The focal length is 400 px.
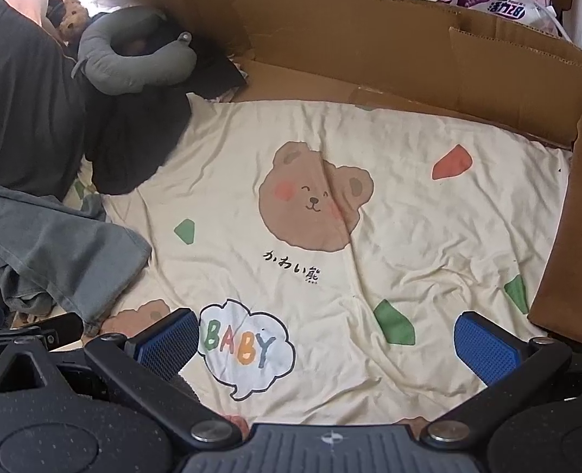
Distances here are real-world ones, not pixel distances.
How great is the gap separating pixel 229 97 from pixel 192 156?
183 millimetres

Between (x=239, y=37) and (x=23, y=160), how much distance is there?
59.5 cm

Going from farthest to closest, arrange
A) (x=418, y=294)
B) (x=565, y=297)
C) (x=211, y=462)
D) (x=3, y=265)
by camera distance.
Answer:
(x=3, y=265)
(x=418, y=294)
(x=565, y=297)
(x=211, y=462)

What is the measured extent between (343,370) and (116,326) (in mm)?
428

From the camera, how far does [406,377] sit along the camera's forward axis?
516 millimetres

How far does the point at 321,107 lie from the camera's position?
30.95 inches

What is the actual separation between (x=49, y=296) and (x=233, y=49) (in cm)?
72.5

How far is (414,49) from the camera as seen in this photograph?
0.628m

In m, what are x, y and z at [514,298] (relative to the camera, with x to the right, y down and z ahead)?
(0.317, 0.092, 0.512)

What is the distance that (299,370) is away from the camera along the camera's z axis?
570 millimetres

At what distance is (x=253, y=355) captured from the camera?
60.2cm

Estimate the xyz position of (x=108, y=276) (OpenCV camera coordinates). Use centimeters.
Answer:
(-35.5, 7.9, 72.7)

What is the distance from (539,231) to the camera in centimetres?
53.9

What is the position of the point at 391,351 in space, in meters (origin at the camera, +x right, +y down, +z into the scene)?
(0.138, 0.162, 0.543)

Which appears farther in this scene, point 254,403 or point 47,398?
point 254,403

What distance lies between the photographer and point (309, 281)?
633 mm

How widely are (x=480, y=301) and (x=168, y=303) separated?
1.683 ft

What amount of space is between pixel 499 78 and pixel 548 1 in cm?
18.8

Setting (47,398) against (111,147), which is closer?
(47,398)

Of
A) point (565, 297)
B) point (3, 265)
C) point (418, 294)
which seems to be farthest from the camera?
point (3, 265)

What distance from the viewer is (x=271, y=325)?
24.29 inches

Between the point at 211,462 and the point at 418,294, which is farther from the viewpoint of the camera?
the point at 418,294

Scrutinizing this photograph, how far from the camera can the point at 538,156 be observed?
579 millimetres
